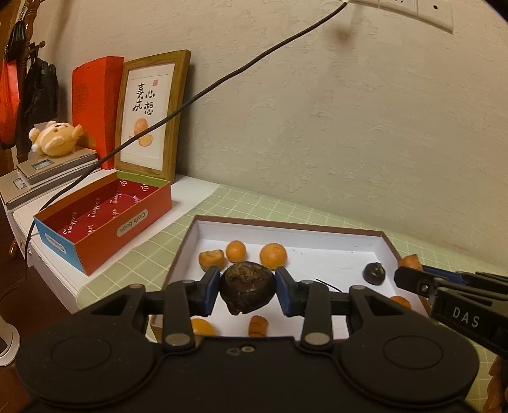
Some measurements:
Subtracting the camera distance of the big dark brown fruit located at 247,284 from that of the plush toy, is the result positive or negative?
positive

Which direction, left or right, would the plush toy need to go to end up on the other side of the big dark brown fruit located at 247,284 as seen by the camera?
right

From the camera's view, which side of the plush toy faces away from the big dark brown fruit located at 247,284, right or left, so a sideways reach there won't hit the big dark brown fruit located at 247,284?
left

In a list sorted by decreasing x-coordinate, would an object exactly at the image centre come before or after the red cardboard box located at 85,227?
before

